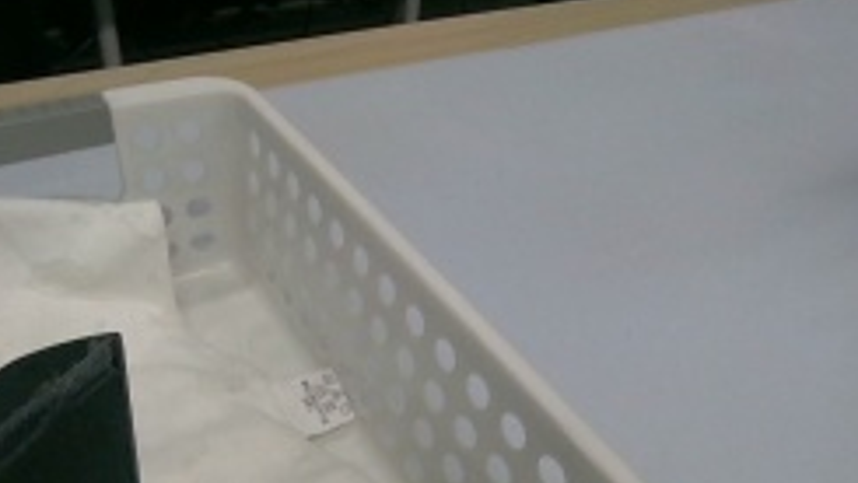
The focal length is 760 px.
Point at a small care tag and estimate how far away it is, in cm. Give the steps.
Pixel: (309, 397)
Endpoints: (302, 374), (328, 428)
Span in the image = √((328 - 302)² + (428 - 374)²) = 60 px
Real span ≈ 2.0 cm
Distance from the camera = focal length × real span / span in the image = 760 × 2.0 / 60 = 25.3 cm
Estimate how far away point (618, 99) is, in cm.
45.6
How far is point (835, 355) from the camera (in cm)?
30.7
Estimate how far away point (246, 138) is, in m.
0.262
